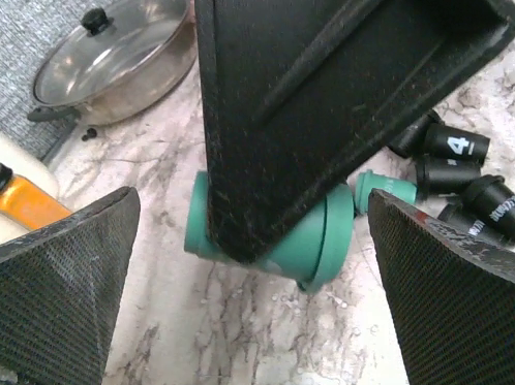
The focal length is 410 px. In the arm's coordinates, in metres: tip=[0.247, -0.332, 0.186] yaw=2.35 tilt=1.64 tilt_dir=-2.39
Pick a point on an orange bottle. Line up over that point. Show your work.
Orange bottle: pixel (13, 195)
Going straight down, the gripper lands at: (352, 344)
Error right in the picture: about -0.311 m
Error up in the picture: about 0.164 m
Picture right, in the arm's axes = (cos(yaw), sin(yaw)) = (cos(2.35), sin(2.35)) = (-0.703, 0.711)
Picture up, in the arm's axes = (-sin(yaw), cos(yaw)) = (-0.711, -0.703)
Move = error right * picture right + error up * picture up = -0.311 * (-0.703, 0.711) + 0.164 * (-0.711, -0.703) = (0.102, -0.336) m
Target = tip + move = (0.247, -0.332) + (0.102, -0.336) = (0.349, -0.668) m
Length of the move = sqrt(0.102^2 + (-0.336)^2) = 0.351 m
Lined up before moving (within 0.02 m)? 0.351 >= 0.02, so no
